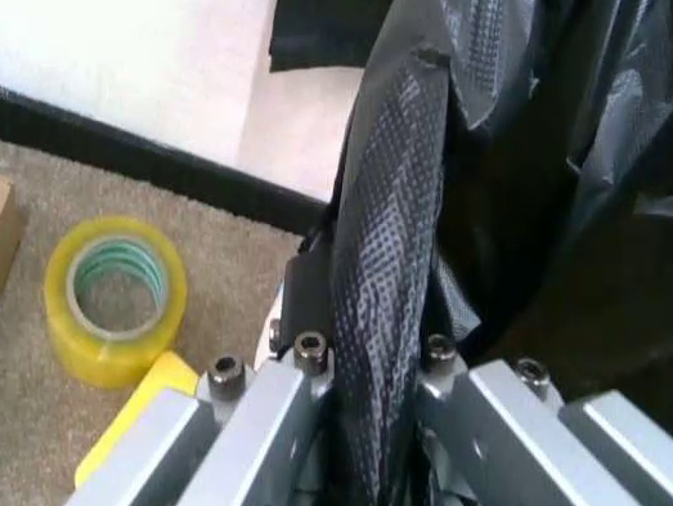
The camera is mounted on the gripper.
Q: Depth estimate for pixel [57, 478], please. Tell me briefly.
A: 322 millimeters from the camera.
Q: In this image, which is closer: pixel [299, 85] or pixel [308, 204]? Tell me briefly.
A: Pixel [299, 85] is nearer the lens.
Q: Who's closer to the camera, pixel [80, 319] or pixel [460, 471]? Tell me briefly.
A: Going with pixel [460, 471].
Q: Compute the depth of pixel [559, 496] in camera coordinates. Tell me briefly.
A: It's roughly 61 millimeters from the lens.
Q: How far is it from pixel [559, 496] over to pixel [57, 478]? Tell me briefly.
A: The distance is about 383 millimeters.
